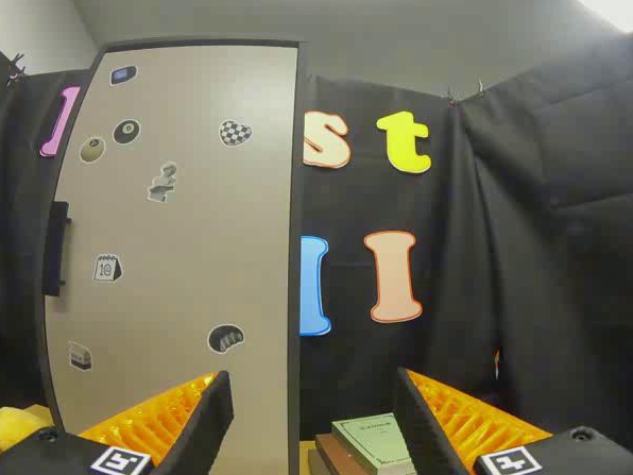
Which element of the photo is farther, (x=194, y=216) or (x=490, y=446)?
(x=194, y=216)

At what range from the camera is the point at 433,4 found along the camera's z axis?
4.983 feet

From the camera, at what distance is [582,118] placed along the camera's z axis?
26.99 inches

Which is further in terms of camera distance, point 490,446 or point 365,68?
point 365,68

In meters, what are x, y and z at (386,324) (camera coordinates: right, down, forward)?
(0.215, 0.306, 1.006)

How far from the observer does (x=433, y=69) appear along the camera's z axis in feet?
6.988

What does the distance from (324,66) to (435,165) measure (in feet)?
4.927

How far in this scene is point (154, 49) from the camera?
0.462m

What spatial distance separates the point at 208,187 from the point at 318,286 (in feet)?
1.961

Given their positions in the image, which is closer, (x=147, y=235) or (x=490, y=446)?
(x=490, y=446)

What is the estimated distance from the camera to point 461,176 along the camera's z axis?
3.347 feet

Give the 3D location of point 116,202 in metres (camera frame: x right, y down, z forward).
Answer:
(-0.280, -0.055, 0.415)

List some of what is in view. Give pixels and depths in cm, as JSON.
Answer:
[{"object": "cabinet", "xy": [174, 270], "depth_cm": 41.5}, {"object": "books", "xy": [370, 460], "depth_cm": 50.0}]

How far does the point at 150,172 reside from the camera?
43.0cm

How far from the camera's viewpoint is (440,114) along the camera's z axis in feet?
3.839

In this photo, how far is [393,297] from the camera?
100.4cm

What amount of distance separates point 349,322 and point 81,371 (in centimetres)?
76.6

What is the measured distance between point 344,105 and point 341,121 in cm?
8.5
